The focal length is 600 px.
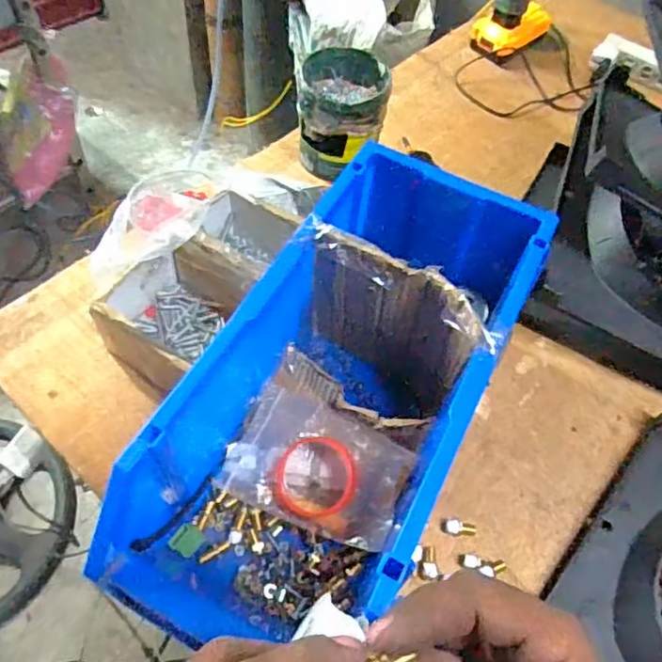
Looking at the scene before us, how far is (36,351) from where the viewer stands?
0.634 metres

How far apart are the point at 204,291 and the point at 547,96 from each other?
24.98 inches

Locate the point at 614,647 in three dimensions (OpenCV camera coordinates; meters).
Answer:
(0.238, 0.266, 0.504)

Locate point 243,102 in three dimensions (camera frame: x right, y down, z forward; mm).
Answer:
(-256, -667, 1748)

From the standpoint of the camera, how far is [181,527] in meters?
0.519

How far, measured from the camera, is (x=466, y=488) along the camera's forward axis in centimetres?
58.1

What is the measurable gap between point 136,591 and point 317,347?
11.26 inches

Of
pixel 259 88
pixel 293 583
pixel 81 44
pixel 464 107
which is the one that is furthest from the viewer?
pixel 81 44

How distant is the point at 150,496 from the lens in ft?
1.495

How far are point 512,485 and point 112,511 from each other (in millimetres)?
369

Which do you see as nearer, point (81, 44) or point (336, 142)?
point (336, 142)

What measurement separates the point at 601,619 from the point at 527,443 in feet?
0.552

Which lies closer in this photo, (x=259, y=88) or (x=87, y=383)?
(x=87, y=383)

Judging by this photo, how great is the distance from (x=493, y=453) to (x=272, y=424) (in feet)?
0.739

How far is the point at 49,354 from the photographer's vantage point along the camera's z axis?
0.634 meters

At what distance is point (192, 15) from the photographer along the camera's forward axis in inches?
70.06

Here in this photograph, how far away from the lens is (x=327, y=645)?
8.25 inches

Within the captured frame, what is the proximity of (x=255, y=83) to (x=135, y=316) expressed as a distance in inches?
50.05

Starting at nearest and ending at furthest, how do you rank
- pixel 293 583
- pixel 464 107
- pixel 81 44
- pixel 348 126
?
pixel 293 583 → pixel 348 126 → pixel 464 107 → pixel 81 44

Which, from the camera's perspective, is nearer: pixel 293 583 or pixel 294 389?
pixel 293 583

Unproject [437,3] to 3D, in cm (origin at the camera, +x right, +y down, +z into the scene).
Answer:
(22.8, -70.1, 128.3)

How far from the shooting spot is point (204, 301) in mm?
657

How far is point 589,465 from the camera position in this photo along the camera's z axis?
0.603 metres
